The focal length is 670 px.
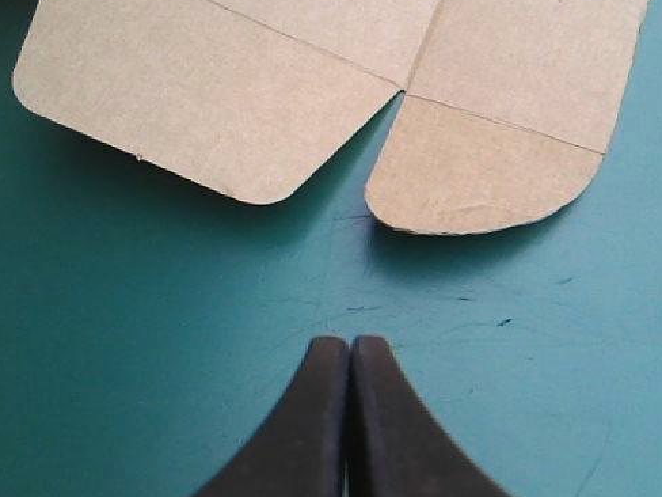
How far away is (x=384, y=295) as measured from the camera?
0.292 meters

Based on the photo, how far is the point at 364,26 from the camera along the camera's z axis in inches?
12.98

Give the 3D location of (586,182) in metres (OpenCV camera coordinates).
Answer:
(0.114, -0.029, 0.298)

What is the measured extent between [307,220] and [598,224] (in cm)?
13.0

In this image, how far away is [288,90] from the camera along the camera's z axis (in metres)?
0.309

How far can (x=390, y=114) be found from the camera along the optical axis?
12.71 inches

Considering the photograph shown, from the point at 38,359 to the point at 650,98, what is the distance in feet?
0.990

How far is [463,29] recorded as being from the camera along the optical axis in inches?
13.19

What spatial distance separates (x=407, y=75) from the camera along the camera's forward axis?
32.8 centimetres

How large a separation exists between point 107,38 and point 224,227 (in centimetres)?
10.0

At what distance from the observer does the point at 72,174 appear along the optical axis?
0.320 metres

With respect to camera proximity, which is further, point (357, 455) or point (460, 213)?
point (460, 213)

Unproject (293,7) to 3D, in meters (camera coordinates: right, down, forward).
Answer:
(-0.018, -0.118, 0.324)

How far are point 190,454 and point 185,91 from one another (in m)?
0.154

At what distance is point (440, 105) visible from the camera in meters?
0.320

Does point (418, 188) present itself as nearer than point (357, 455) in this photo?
No

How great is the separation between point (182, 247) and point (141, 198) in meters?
0.032

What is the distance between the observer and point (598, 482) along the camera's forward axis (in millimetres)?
262

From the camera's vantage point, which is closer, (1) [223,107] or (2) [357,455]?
(2) [357,455]

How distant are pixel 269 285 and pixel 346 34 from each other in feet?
0.428

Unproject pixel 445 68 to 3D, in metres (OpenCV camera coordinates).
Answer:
(0.057, -0.089, 0.328)
